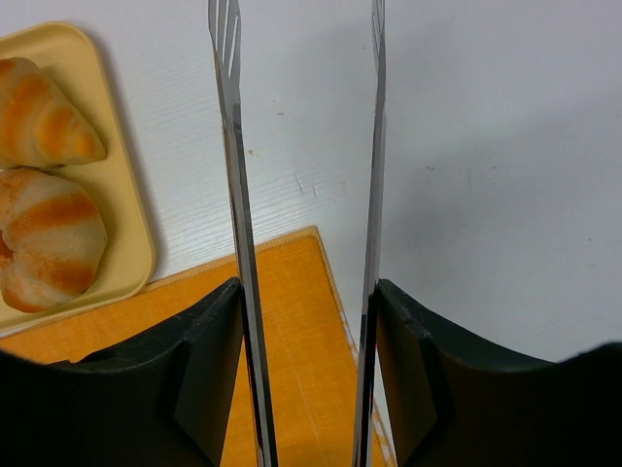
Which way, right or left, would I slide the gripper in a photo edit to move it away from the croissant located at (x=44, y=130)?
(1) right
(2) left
(1) right
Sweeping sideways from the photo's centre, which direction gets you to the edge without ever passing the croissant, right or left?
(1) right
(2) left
(1) right
